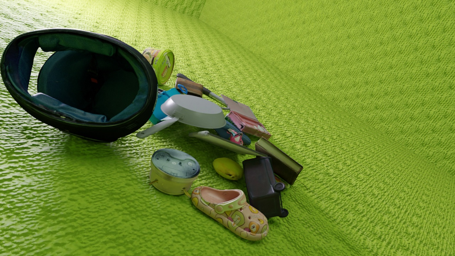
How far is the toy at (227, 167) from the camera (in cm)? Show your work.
Opposite edges: (213, 161), (242, 176)
True span across the view ≈ 9.3 cm
Span in the image = √((242 − 213)² + (176 − 161)²) = 33 px
Focal length ≈ 330 px
Depth = focal length × true span / span in the image = 330 × 9.3 / 33 = 93.0 cm
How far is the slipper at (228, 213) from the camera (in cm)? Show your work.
Opposite edges: (195, 188), (266, 235)
True span across the view ≈ 19.7 cm
Span in the image = √((266 − 195)² + (235 − 188)²) = 85 px
Depth = focal length × true span / span in the image = 330 × 19.7 / 85 = 76.5 cm
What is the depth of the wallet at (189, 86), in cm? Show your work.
Opposite edges: (175, 83), (202, 91)
True span across the view ≈ 12.0 cm
Span in the image = √((202 − 175)² + (91 − 83)²) = 28 px
Depth = focal length × true span / span in the image = 330 × 12.0 / 28 = 141.4 cm
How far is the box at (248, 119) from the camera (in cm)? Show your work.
Opposite edges: (222, 94), (260, 137)
True span across the view ≈ 22.0 cm
Span in the image = √((260 − 222)² + (137 − 94)²) = 57 px
Depth = focal length × true span / span in the image = 330 × 22.0 / 57 = 127.4 cm
